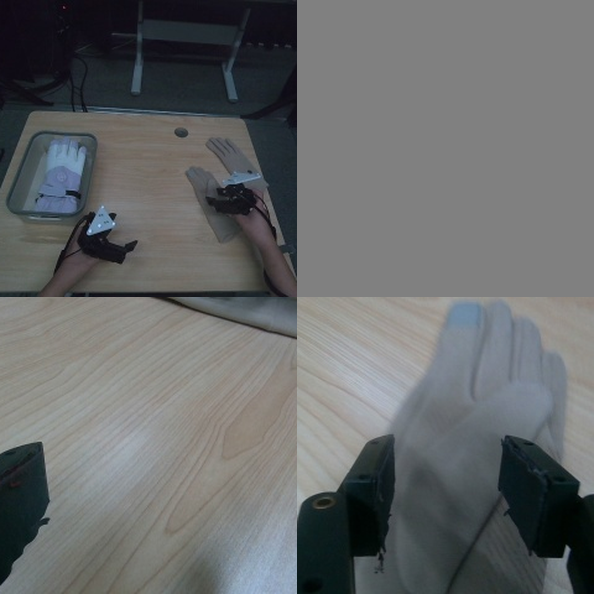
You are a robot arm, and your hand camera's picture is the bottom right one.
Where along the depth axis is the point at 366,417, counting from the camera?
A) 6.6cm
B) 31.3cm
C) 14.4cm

C)

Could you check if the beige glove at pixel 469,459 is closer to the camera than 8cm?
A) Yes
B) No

B)

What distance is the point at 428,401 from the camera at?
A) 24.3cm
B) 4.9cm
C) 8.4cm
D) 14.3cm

D)

